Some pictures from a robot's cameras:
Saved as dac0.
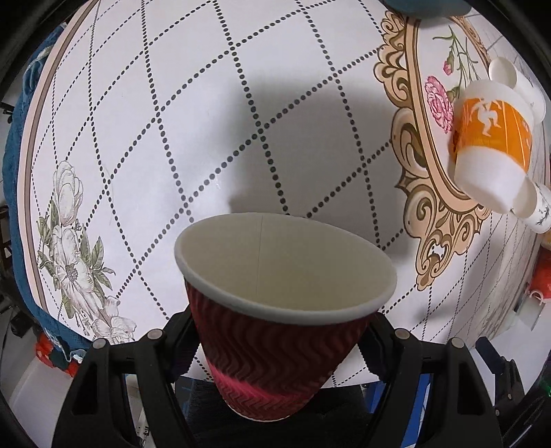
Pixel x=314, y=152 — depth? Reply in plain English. The camera is 119 mm from pixel x=314, y=152.
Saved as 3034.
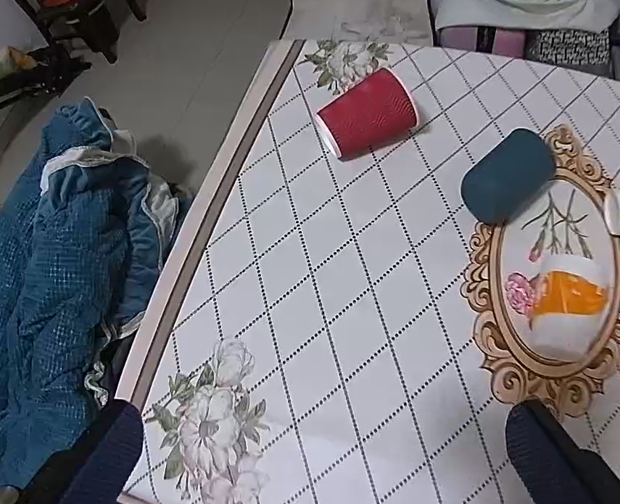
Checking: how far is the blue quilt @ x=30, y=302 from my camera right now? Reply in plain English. Its depth is about 830 mm.
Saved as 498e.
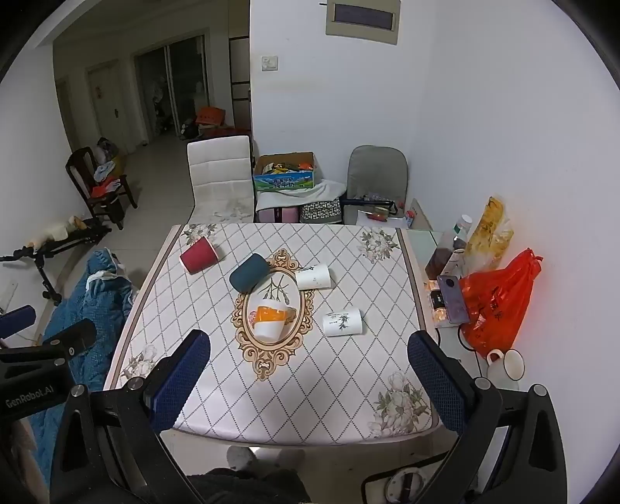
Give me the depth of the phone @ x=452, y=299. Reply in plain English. Approximately 570 mm.
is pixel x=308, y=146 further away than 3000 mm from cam no
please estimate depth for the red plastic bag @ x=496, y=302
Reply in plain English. Its depth is about 461 mm.
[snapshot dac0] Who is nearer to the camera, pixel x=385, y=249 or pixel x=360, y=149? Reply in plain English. It's pixel x=360, y=149.
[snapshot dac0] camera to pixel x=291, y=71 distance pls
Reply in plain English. About 101 mm from the camera.
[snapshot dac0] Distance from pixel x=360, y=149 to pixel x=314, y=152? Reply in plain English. ~31 mm
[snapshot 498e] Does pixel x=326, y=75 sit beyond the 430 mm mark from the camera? yes
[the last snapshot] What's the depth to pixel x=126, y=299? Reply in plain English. About 927 mm.
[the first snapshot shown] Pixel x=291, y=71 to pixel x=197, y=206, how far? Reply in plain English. roughly 103 mm
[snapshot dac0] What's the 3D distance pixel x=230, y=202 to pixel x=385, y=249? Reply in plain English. Approximately 114 mm.
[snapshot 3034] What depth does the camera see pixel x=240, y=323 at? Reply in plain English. That's 471 mm.
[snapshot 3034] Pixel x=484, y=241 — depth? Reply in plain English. Looks like 461 mm.
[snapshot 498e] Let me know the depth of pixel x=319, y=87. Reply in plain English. About 1033 mm from the camera.
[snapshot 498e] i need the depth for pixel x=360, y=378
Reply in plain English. The camera is 500 mm from pixel x=360, y=378.
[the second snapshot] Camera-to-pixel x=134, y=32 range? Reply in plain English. 2074 mm from the camera.
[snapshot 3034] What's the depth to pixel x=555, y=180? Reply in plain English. 476 mm from the camera.
